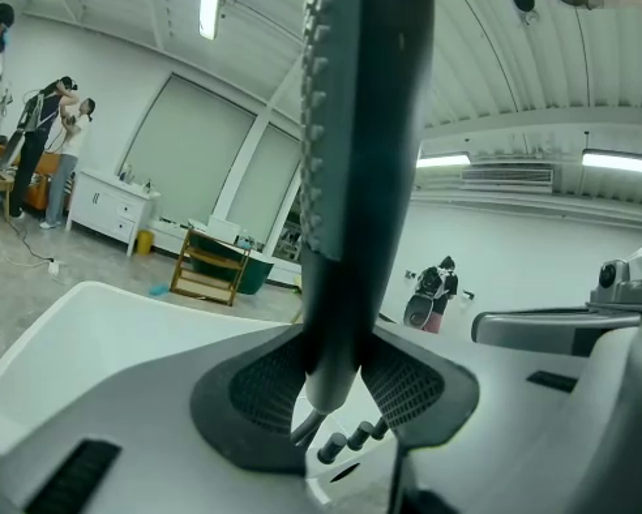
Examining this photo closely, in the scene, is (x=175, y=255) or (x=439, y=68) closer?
(x=439, y=68)

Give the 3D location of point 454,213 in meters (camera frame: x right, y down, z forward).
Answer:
(2.364, -0.725, 3.007)

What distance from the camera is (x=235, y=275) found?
2.342 meters

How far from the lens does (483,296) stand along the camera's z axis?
2.429m

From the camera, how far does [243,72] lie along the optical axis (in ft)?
6.405

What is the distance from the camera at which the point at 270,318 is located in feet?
7.296

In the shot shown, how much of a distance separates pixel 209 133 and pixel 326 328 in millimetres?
3350

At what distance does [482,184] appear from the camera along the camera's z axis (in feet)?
7.255

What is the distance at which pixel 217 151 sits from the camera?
2.497m

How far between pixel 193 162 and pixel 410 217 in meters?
3.971

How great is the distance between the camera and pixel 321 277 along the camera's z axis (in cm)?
7.2

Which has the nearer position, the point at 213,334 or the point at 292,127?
the point at 213,334

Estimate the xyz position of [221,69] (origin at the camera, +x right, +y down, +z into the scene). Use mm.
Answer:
(-1419, -2525, 1834)

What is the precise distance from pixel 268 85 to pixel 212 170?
4.952 feet

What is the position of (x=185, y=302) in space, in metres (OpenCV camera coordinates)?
(-1.287, 0.458, 1.690)

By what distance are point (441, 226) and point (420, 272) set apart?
91.3 centimetres

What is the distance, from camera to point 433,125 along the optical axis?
188.0 cm

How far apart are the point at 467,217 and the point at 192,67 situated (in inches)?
196.20

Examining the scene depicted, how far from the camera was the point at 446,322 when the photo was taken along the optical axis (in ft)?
9.186

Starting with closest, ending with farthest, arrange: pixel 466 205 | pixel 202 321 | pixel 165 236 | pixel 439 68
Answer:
pixel 202 321, pixel 439 68, pixel 165 236, pixel 466 205

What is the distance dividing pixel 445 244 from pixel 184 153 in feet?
14.422

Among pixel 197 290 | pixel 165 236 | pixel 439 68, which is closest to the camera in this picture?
pixel 439 68

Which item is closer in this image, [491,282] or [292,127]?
[491,282]
